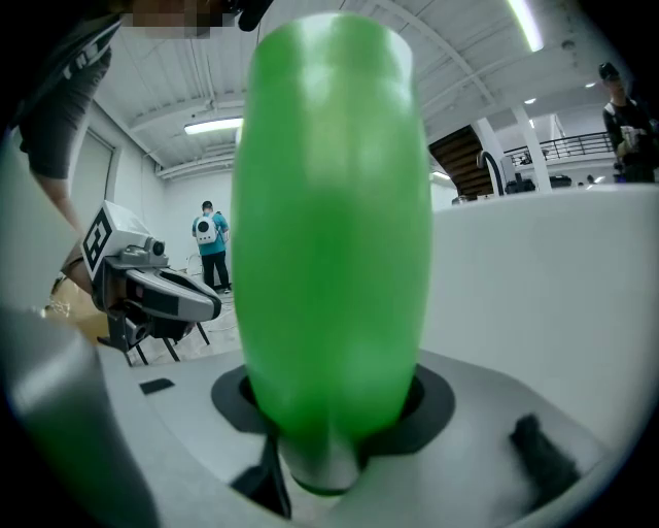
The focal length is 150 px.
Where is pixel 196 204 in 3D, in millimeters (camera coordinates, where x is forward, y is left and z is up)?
(2449, 2799, 1180)

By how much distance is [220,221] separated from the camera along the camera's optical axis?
7.511 ft

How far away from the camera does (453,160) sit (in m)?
2.95

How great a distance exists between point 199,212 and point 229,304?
2220 mm

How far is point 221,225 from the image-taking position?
7.560 feet

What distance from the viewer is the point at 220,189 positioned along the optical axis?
2.63 metres

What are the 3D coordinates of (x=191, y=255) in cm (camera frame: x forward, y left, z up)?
(231.5, 267.6, 13.8)

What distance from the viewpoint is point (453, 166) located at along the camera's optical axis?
3.11 m

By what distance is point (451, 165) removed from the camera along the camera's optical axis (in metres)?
3.11

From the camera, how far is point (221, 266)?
2377mm

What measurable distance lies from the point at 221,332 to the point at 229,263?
206.6cm

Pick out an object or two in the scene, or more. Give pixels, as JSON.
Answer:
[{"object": "cleaner bottle", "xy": [330, 227]}]

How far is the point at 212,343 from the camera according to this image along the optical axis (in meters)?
0.88
